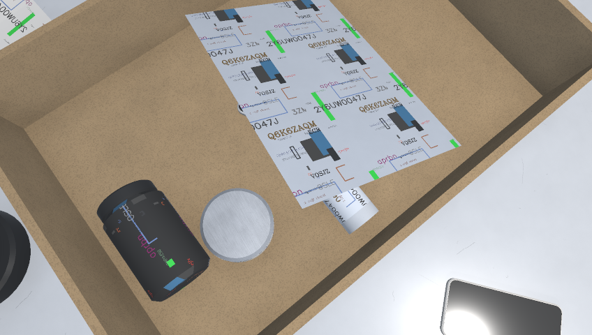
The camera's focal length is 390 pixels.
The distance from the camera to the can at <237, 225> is 44.8 cm.
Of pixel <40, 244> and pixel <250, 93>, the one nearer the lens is pixel <40, 244>.
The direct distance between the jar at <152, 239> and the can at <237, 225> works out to 9.2 cm.
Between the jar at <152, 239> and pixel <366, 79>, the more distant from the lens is pixel <366, 79>.
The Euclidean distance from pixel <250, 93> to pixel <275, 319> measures 25.9 cm.
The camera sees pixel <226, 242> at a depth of 44.3 cm.
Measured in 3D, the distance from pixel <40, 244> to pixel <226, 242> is 17.7 cm.
